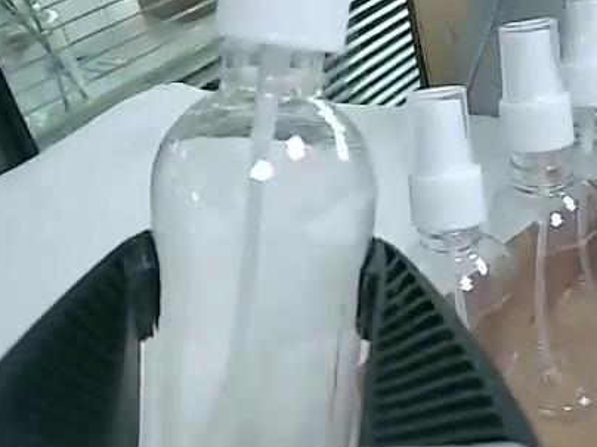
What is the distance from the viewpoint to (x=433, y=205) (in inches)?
8.37

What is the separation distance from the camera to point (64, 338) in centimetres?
10.4

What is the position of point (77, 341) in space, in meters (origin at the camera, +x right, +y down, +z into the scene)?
(-0.035, 0.019, 0.105)

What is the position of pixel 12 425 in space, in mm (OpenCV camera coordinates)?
(-37, 26, 86)

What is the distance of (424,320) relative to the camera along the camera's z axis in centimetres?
11.3

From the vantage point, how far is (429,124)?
207 mm

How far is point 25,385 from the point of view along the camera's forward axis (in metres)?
0.09

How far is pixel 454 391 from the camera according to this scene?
0.318 feet

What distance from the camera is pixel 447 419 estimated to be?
0.09 m

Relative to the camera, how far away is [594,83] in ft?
0.83

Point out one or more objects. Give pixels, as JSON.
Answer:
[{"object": "bottle", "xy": [254, 216]}]
